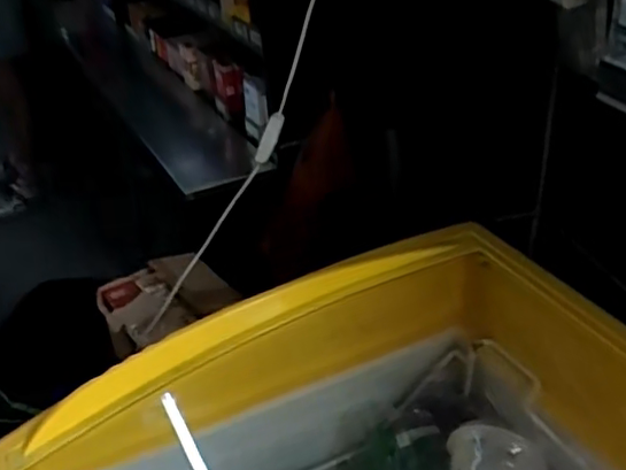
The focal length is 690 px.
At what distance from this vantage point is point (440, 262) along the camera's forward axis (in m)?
0.778

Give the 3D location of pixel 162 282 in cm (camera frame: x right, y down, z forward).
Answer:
(-21.8, 6.8, 99.1)

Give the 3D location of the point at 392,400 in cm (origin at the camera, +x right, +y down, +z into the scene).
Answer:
(9.3, 19.5, 82.2)

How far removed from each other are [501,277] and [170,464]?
16.09 inches

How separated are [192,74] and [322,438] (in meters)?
0.879

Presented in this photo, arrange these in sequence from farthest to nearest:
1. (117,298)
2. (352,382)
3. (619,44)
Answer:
(117,298), (352,382), (619,44)

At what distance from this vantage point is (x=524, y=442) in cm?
69.7

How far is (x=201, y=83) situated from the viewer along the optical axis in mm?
1400

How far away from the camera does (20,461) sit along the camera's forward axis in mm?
638

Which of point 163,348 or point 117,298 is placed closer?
point 163,348

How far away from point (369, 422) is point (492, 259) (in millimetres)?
236

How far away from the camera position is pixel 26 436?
2.112 ft

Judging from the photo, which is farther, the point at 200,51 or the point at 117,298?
the point at 200,51

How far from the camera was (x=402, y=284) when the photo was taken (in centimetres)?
75.8

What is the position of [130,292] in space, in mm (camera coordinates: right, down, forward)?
(-268, 84, 1000)

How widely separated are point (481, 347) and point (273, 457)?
0.266 meters

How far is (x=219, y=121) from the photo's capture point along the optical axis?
1.313 meters

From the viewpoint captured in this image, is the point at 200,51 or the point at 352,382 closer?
the point at 352,382

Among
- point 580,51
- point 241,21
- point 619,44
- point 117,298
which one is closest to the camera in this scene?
point 619,44

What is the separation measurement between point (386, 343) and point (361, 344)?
0.116ft

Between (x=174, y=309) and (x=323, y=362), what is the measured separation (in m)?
0.254

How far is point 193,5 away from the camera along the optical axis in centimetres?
126.6

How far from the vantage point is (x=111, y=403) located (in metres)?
0.650
